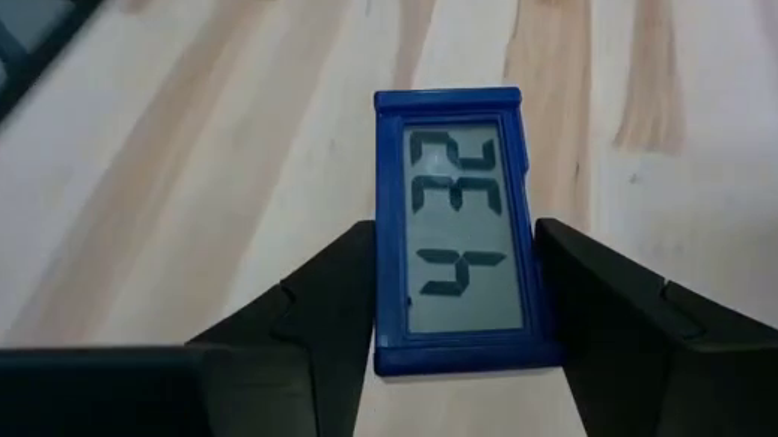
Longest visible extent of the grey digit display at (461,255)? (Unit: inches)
Around 1.7 inches
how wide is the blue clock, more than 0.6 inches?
Yes
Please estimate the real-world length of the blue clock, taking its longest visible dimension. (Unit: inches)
Around 2.3 inches
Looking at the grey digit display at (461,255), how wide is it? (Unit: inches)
Around 0.8 inches
